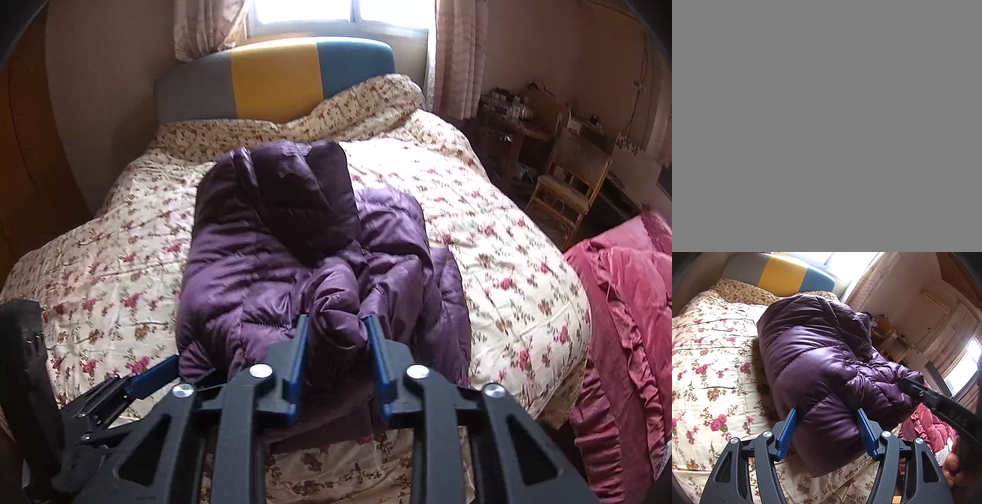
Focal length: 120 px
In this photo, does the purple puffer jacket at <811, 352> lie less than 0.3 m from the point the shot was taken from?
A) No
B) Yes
B
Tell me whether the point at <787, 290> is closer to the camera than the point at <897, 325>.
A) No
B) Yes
B
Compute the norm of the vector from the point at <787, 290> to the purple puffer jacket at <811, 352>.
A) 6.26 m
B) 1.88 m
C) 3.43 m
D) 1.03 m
D
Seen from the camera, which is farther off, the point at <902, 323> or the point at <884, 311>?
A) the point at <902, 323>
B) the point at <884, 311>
A
